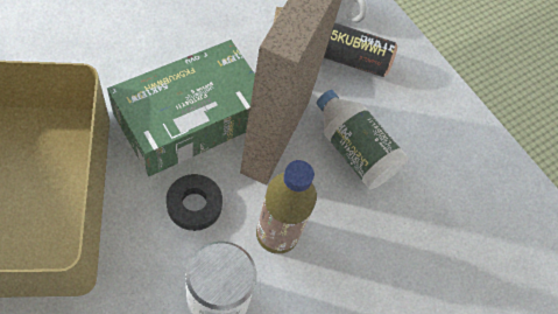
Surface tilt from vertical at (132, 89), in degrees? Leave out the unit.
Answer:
90
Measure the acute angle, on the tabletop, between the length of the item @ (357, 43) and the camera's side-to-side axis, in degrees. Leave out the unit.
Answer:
17
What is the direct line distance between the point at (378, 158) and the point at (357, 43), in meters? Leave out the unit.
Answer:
0.195
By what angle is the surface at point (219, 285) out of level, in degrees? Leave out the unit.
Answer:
0
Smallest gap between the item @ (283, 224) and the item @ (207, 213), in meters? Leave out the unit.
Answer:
0.050
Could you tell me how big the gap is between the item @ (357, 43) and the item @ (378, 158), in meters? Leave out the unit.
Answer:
0.069
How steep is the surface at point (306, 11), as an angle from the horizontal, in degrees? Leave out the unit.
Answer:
0
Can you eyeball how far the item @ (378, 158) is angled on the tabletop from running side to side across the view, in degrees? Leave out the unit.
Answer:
54
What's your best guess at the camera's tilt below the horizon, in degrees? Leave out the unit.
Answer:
60
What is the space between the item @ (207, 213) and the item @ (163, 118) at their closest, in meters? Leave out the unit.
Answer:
0.028
